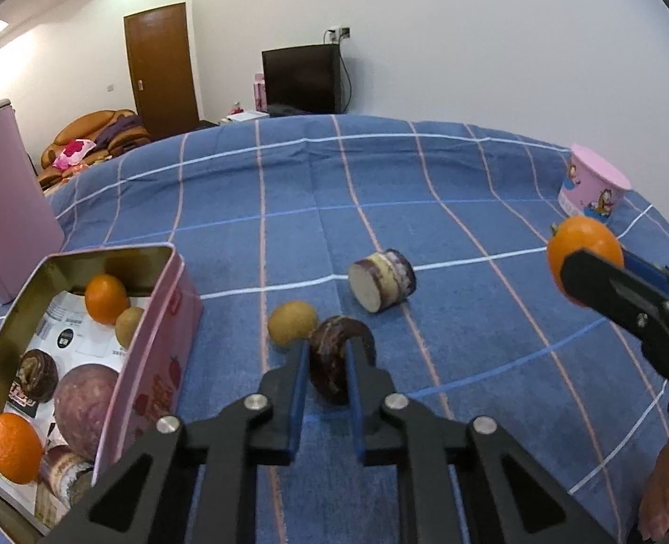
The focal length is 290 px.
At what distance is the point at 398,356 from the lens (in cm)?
15.4

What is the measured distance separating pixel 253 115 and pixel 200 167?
191.6cm

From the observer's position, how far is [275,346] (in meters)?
0.158

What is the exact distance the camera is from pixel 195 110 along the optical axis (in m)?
3.411

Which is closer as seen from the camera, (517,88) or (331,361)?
(331,361)

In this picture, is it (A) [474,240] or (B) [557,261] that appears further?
(A) [474,240]

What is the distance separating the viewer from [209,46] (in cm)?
246.0

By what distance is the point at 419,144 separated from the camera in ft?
0.979

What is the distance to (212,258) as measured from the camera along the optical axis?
214mm

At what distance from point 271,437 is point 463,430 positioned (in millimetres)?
52

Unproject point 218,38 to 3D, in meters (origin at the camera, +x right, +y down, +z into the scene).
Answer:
(-1.273, -2.611, 2.220)

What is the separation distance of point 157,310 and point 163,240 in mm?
140

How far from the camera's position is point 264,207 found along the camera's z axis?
0.265m

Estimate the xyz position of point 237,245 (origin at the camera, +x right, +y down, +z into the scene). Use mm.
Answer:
(-79, -22, 226)

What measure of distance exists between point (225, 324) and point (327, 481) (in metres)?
0.111

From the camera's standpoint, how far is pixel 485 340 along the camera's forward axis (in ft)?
0.521

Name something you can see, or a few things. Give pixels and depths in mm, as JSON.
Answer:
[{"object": "small yellow-brown fruit", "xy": [292, 322], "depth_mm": 148}, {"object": "pink tin", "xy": [156, 330], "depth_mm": 118}, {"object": "orange", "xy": [105, 297], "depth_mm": 147}, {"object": "dark purple-brown fruit", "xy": [335, 361], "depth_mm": 112}, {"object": "blue checked cloth", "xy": [430, 197], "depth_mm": 286}]

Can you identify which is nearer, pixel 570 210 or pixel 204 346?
pixel 204 346
